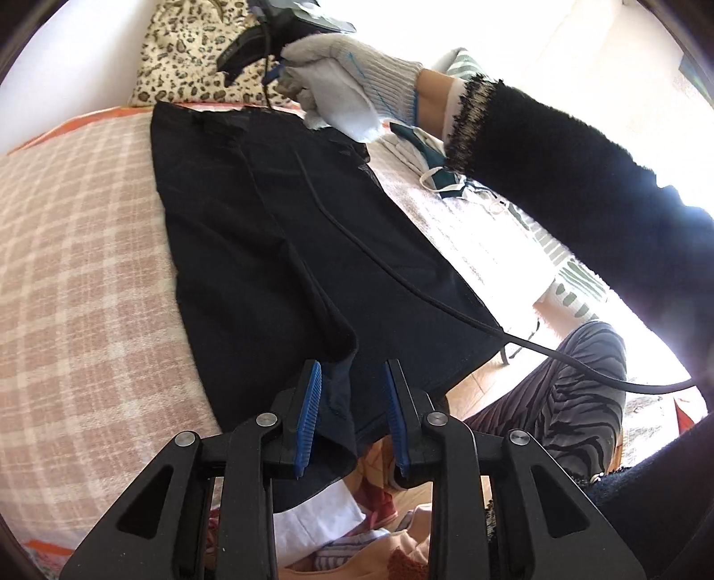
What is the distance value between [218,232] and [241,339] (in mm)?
108

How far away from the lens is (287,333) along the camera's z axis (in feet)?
0.68

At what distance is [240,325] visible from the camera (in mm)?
196

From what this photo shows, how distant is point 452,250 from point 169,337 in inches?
15.36

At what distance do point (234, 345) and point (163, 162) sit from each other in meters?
0.26

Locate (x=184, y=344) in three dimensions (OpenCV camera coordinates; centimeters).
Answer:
(-12.5, 3.7, 17.7)

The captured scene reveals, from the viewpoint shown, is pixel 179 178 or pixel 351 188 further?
pixel 351 188

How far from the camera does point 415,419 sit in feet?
0.26

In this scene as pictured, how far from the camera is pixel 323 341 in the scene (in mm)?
215

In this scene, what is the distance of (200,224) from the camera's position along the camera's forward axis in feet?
0.75

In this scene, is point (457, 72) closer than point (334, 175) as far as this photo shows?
No

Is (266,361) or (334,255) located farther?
(334,255)

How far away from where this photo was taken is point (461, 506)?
4.4 centimetres

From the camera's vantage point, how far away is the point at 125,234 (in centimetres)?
19.4

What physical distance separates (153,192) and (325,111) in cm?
20.7

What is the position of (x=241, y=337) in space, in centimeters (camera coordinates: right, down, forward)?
(-8.2, 3.2, 19.2)

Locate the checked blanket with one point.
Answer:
(80,249)

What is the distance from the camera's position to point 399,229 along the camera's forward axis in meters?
0.34

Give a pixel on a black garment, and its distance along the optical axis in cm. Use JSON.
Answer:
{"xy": [277, 232], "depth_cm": 25.6}
